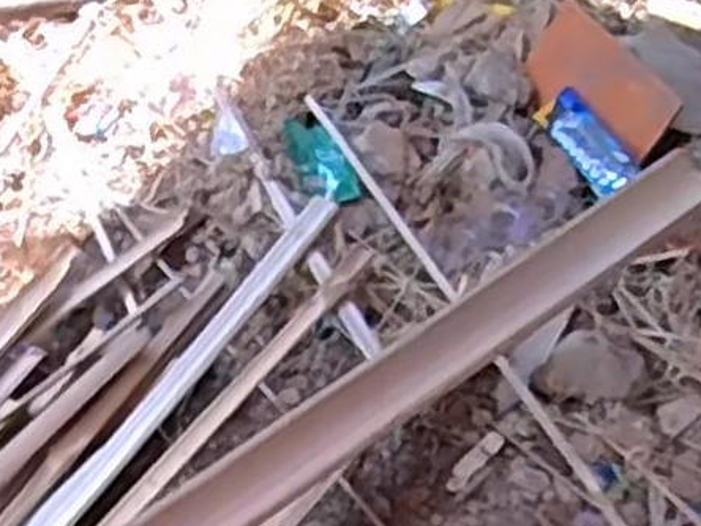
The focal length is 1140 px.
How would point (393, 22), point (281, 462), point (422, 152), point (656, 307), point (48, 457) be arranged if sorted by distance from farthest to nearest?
point (393, 22) → point (422, 152) → point (656, 307) → point (48, 457) → point (281, 462)

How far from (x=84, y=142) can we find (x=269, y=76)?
0.209 metres

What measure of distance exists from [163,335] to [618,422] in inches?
15.78

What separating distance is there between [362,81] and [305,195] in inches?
6.44

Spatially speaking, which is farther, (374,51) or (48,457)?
(374,51)

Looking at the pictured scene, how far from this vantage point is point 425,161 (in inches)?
44.48

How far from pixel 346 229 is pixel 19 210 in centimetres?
34.2

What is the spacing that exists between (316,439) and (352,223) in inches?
27.32

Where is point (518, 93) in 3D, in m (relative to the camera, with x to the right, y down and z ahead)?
(0.175, -0.176, 1.196)

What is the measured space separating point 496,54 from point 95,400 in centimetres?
58.8

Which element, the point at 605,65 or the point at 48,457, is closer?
the point at 48,457

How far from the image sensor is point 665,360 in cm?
99.9

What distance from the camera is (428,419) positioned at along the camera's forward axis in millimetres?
980

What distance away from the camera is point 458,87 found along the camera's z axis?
1203 millimetres

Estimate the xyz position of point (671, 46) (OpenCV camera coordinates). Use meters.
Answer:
(0.317, -0.214, 1.142)

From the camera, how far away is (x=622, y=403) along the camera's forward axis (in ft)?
3.209

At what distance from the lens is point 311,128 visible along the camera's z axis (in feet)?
3.820

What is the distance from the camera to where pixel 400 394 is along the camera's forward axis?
16.57 inches

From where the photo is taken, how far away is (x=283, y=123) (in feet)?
3.846

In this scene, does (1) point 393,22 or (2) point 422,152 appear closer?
(2) point 422,152

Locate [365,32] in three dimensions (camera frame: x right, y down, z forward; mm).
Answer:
(17, -261, 1286)

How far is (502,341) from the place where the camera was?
43.3cm

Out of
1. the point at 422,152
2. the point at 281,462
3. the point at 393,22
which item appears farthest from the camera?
the point at 393,22
